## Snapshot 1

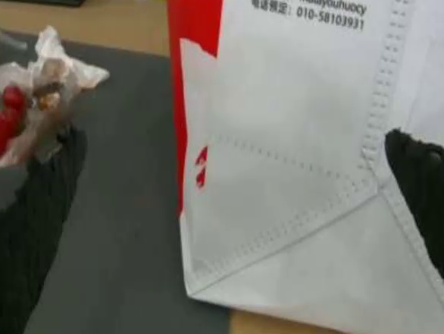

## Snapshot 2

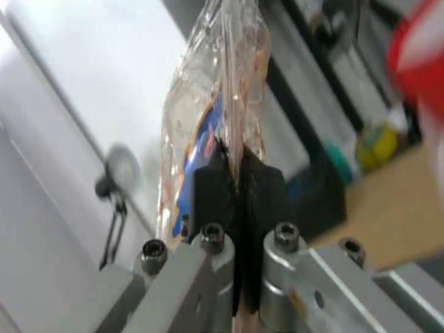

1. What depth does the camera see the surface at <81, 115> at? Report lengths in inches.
41.9in
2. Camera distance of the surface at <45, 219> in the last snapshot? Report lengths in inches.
44.8in
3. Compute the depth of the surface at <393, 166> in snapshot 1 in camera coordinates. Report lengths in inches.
4.8in
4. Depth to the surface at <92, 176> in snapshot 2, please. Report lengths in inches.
44.0in
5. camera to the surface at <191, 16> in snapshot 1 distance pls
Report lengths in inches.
8.4in
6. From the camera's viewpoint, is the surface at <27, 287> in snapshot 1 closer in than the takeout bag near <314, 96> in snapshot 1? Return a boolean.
true
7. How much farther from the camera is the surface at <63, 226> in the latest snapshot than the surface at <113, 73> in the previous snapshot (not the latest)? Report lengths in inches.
27.1in
